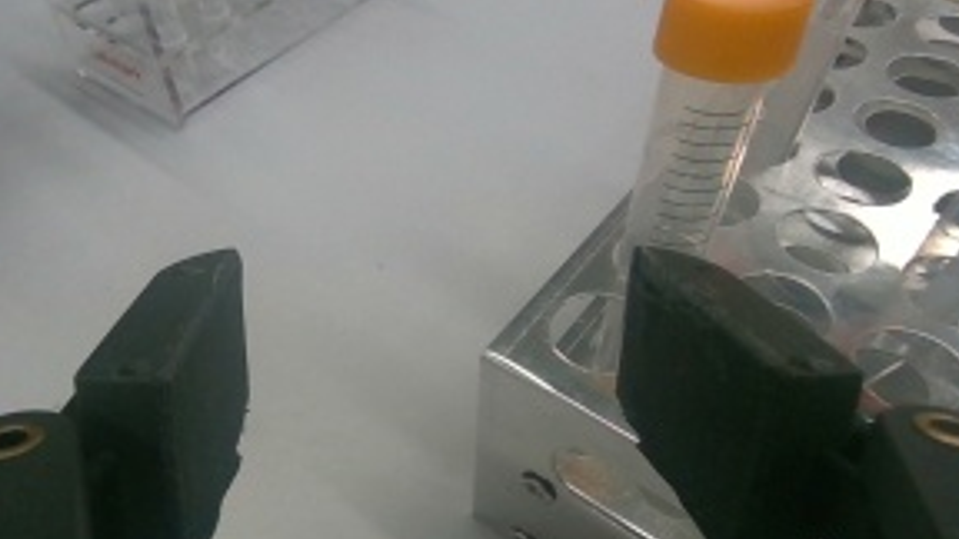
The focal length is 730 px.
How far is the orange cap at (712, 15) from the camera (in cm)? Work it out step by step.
Real size ~ 2.0 cm
Opposite edges: (664, 3), (799, 39)
Size in the image = sqrt((799 - 664)**2 + (39 - 3)**2) = 140 px
Depth = focal length * real size / size in the image = 730 * 2.0 / 140 = 10.4 cm
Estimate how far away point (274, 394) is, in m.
0.22
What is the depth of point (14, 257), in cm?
26.5
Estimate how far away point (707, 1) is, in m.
0.10
